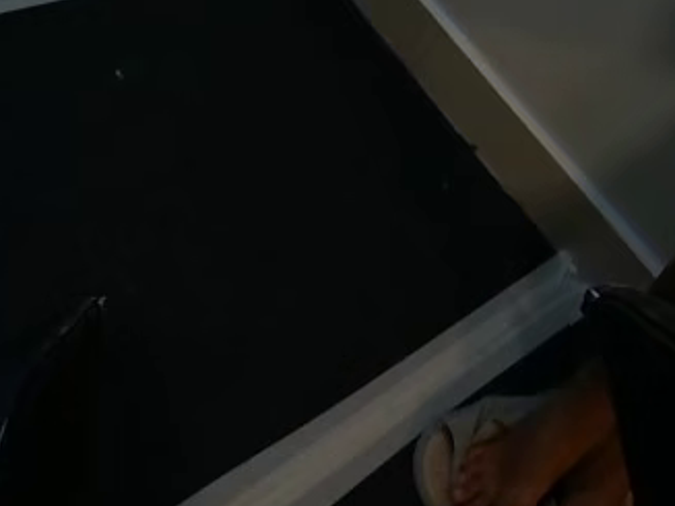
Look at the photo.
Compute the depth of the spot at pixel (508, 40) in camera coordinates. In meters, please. I'd estimate 1.117 m.
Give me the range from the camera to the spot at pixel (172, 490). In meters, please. Close to 0.817 m.
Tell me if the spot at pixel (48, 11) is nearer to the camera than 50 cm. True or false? false
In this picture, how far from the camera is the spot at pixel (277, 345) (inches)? About 36.8 in from the camera.
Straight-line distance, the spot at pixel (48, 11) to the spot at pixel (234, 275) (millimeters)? That's roughly 422 mm.
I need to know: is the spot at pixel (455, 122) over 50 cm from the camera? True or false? true
